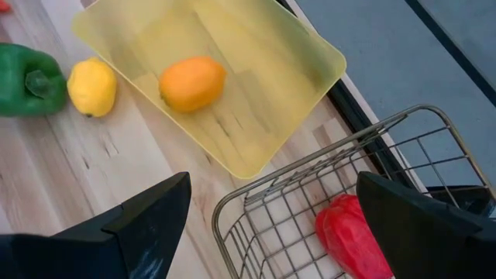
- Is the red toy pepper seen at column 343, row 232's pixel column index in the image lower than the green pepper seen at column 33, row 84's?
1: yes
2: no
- 2
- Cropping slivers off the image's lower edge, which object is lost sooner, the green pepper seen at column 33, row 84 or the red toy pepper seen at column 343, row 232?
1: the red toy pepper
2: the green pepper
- 1
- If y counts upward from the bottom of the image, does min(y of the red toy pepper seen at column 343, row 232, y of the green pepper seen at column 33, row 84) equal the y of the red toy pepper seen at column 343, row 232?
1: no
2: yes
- 2
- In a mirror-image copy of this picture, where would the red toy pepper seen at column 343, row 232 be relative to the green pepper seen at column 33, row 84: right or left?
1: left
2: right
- 1
